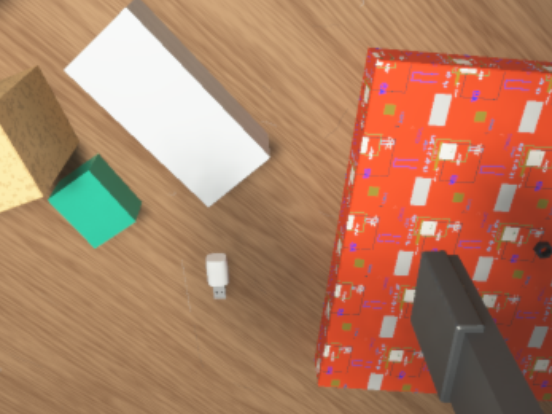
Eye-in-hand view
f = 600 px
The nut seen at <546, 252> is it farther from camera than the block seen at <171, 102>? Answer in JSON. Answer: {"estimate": true}
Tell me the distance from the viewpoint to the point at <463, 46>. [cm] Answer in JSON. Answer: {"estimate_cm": 35.3}
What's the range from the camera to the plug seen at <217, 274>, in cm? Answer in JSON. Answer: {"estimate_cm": 40.8}
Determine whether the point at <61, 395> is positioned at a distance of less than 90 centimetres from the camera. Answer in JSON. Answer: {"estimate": true}
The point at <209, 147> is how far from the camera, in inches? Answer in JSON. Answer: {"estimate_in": 13.3}
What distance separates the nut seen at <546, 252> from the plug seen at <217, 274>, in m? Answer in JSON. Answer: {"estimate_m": 0.210}
